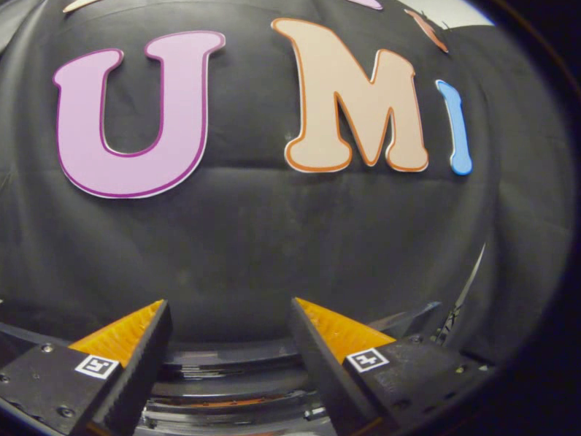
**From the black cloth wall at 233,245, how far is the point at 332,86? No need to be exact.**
0.31 m

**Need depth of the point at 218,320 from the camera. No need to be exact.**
0.38 m

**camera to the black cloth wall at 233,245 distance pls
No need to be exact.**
0.34 m

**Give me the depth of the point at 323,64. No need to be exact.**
0.29 m

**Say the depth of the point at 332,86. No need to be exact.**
0.31 m

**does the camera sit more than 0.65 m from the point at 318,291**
No

